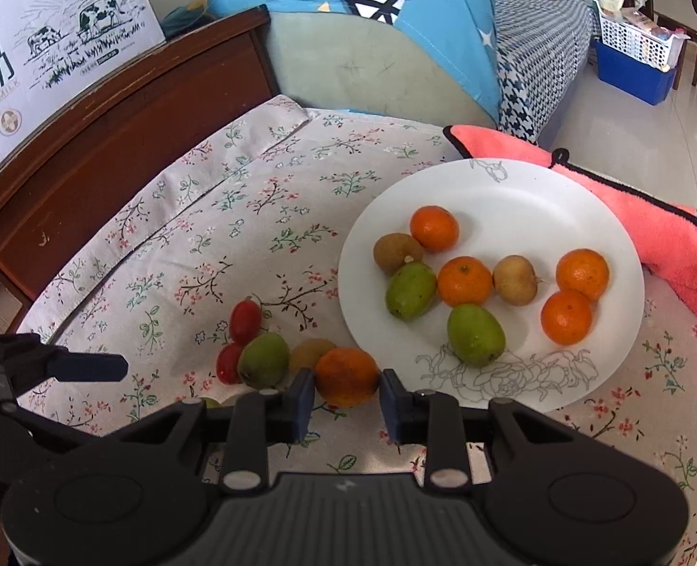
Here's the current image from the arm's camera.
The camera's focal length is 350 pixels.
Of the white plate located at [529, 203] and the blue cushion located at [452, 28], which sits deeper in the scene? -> blue cushion
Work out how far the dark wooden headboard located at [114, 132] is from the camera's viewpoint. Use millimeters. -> 299
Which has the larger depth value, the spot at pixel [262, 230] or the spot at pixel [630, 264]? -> spot at pixel [262, 230]
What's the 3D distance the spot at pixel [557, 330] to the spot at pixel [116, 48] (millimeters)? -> 514
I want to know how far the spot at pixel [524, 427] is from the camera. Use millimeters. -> 75
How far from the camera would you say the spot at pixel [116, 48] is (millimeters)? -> 285
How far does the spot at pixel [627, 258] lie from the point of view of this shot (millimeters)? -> 174
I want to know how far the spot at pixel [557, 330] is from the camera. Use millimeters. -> 158
